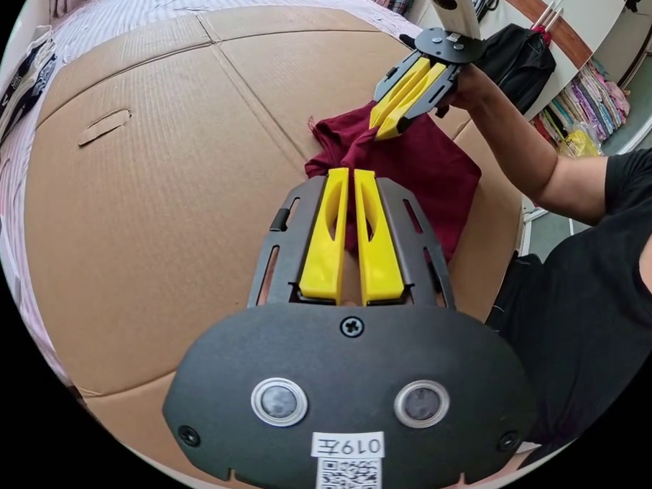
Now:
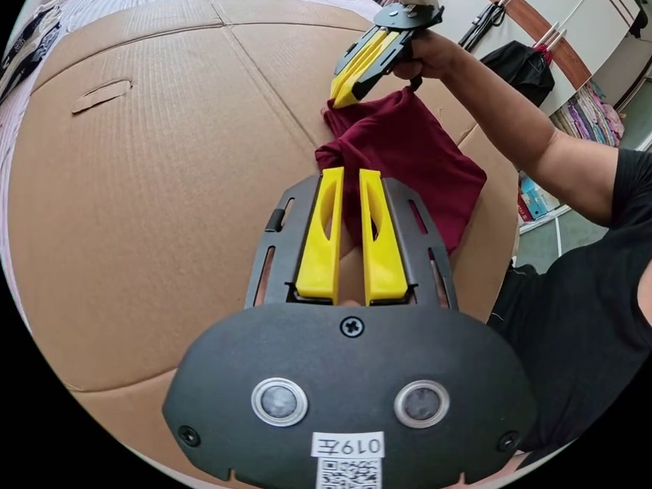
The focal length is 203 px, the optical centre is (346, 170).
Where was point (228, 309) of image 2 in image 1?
[228, 312]
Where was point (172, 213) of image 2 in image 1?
[175, 230]
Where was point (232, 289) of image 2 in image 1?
[231, 294]
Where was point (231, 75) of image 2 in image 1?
[221, 94]
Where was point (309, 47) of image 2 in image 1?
[297, 55]
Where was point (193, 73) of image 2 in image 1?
[185, 97]
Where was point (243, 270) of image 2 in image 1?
[239, 277]
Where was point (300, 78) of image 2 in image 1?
[288, 89]
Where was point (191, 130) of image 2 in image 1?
[187, 153]
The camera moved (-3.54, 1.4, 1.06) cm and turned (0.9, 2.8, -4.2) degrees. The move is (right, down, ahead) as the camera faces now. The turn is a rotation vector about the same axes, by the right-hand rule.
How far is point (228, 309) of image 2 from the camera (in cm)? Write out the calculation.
Same point in image 1: (228, 312)
Lens distortion: too large to triangulate
Estimated depth ≈ 14.6 cm
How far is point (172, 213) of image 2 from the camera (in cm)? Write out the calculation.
Same point in image 1: (175, 230)
Lens distortion: too large to triangulate
Estimated depth ≈ 16.6 cm
